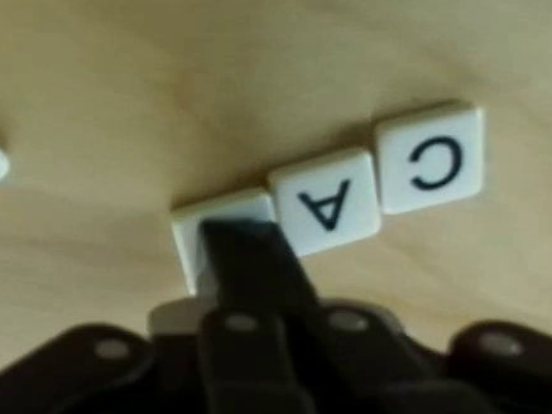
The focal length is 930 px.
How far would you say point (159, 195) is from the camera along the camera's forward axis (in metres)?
0.167

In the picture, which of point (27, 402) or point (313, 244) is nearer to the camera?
point (27, 402)

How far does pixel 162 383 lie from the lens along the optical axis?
0.124 metres

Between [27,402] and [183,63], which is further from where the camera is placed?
[183,63]

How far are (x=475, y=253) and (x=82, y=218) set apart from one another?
0.079m

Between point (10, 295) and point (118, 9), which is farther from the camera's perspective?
point (10, 295)

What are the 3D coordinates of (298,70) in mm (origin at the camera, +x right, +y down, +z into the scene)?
(3, -23, 161)

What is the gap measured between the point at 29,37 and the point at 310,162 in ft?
0.185

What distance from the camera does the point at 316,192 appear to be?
17.4 centimetres

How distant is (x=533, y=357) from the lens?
12.7 centimetres

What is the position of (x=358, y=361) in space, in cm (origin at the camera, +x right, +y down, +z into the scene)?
(1.0, 2.0, 12.4)

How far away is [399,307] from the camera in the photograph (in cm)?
19.8

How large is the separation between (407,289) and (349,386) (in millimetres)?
81

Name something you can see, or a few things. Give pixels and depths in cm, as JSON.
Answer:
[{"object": "white letter tile", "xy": [197, 227], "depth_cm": 17.2}]

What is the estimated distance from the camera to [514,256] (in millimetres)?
199

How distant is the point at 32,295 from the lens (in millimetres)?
172

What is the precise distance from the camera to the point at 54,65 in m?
0.147
